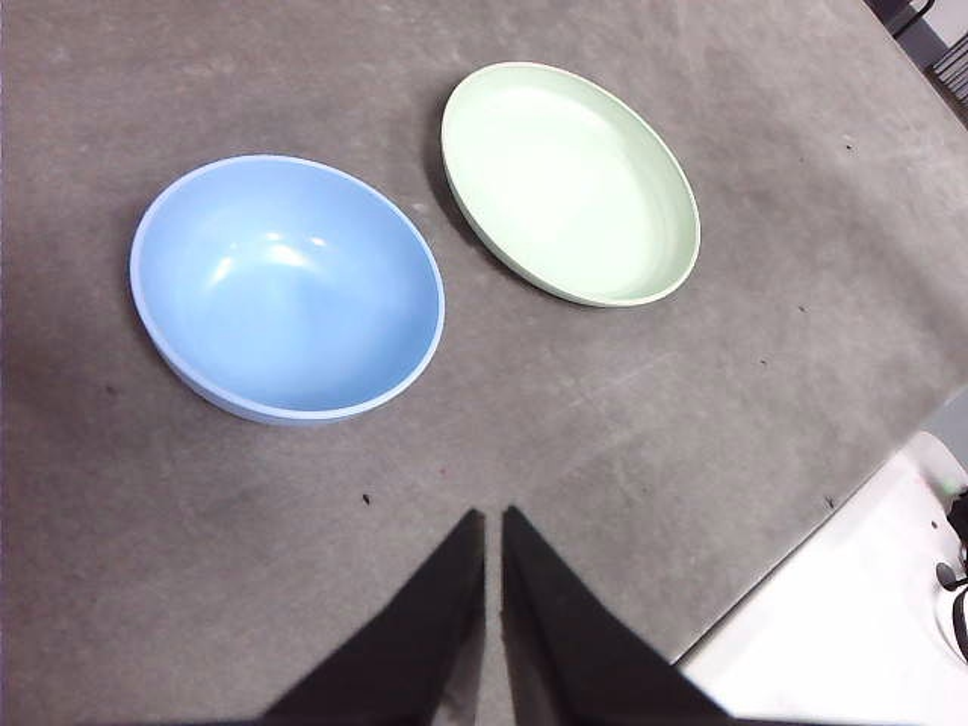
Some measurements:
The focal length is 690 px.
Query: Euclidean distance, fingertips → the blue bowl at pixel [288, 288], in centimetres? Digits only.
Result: 26.3
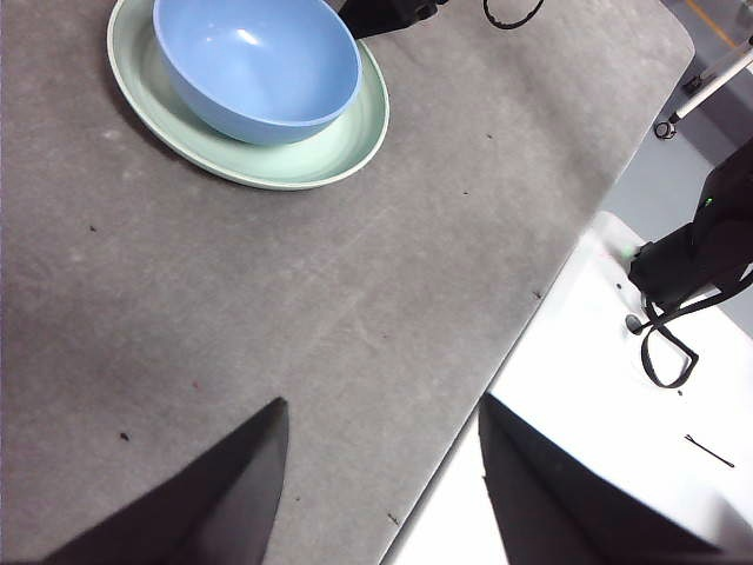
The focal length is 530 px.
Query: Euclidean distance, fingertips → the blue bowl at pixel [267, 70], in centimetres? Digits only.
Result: 35.8
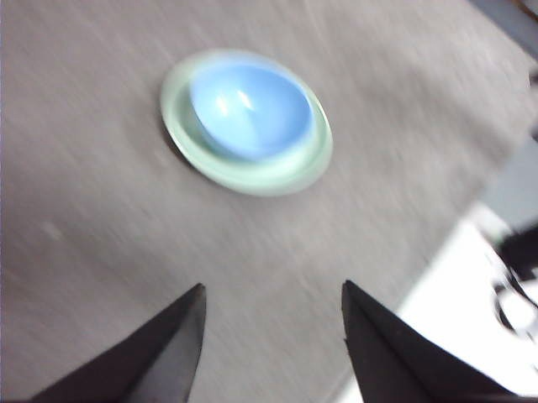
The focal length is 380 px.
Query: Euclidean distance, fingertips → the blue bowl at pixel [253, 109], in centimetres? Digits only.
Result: 37.9
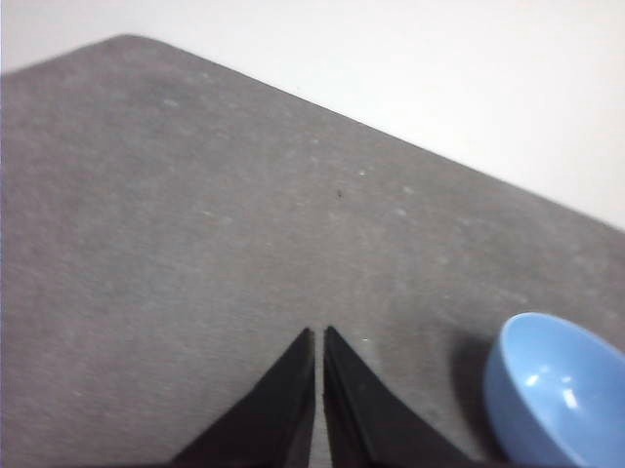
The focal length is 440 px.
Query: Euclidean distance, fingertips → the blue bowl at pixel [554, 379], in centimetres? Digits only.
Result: 26.9
